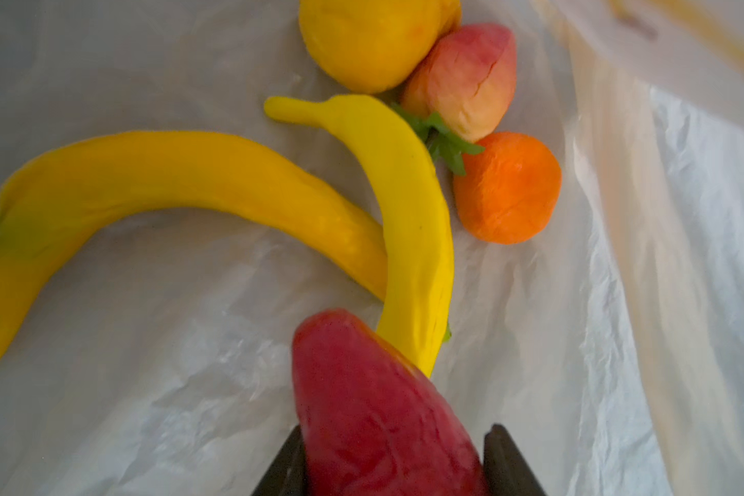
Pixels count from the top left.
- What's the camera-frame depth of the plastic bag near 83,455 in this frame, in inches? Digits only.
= 5.2
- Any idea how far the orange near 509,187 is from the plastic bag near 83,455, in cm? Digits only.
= 21.2
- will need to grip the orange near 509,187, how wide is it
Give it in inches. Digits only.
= 2.1
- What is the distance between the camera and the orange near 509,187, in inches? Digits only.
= 7.1
